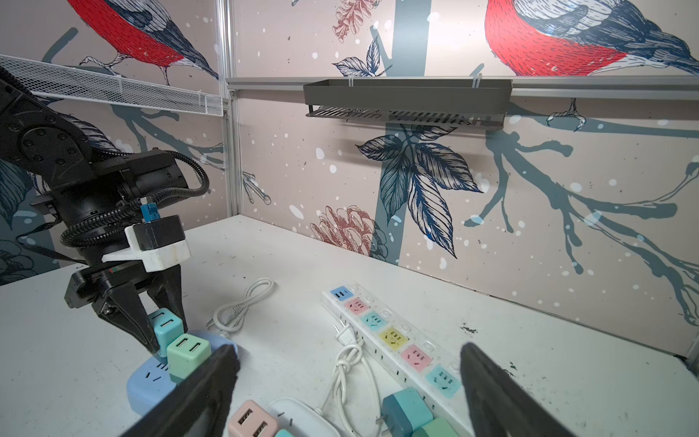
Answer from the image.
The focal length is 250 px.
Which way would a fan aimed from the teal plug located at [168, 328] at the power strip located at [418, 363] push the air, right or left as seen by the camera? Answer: right
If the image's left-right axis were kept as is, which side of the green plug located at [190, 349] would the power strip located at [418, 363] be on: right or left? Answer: right
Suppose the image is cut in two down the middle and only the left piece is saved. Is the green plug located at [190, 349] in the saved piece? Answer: yes
